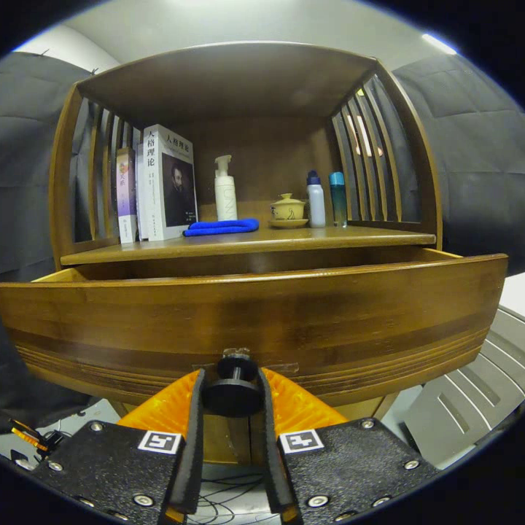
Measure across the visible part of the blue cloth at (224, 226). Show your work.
True span ≈ 14.3 cm
Edges: (184, 230), (258, 224)
Span in pixels = √((258 − 184)² + (230 − 224)²) = 74 px
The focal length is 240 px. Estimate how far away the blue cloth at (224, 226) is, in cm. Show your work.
Depth = focal length × true span ÷ span in pixels = 240 × 14.3 ÷ 74 = 46.4 cm
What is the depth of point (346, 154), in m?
0.46
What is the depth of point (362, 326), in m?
0.14
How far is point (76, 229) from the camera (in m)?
0.87
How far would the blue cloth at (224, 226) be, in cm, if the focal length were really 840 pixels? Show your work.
Depth = focal length × true span ÷ span in pixels = 840 × 14.3 ÷ 74 = 162.3 cm
